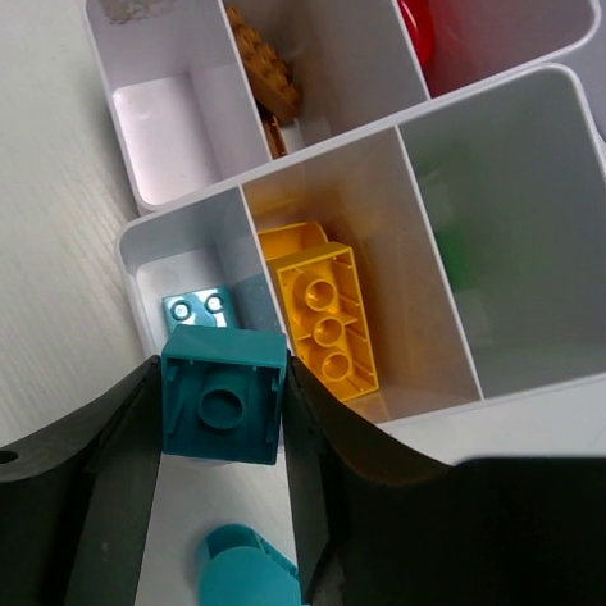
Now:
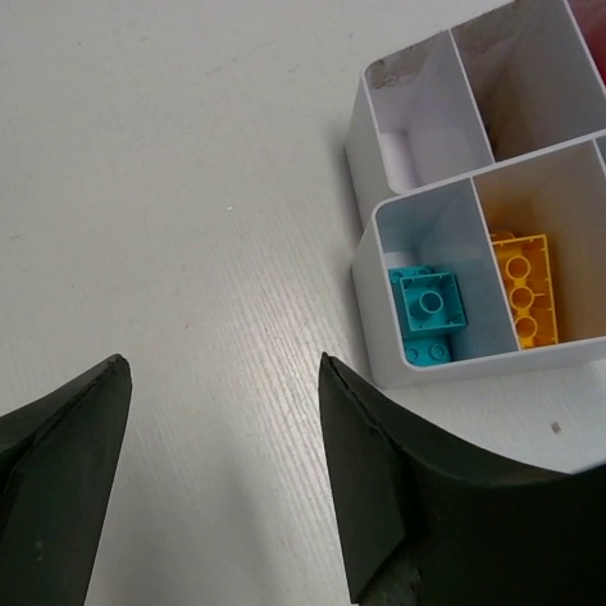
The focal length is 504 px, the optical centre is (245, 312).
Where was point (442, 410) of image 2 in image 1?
hidden
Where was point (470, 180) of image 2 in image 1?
[239, 188]
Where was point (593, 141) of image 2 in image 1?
[396, 128]
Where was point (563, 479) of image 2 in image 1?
on the gripper
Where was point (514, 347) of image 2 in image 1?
hidden
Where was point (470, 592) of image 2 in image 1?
on the gripper
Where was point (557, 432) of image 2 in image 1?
hidden
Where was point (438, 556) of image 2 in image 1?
on the gripper
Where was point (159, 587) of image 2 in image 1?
out of view
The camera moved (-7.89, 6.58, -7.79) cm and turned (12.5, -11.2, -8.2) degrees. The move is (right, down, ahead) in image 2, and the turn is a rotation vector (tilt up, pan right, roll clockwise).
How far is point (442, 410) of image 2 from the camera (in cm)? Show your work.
In image 1: hidden, so can't triangulate
Depth by eye ≈ 31.0 cm
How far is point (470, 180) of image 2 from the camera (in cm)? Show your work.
In image 1: (239, 188)
Lens distortion: small
Without the rotation = (239, 188) rotated by (-12.5, 11.2, 8.2) degrees = (347, 307)
Disparity in y = 307 - 180 = 127 px
Pixels from centre = 307 - 312 = -5 px
Depth = (focal length · move down - pixels from centre · move ahead) / disparity = (504 · 6.58 - (-5) · (-7.79)) / 127 = (3316.32 - 38.95) / 127 = 3277.37 / 127 = 25.8 cm
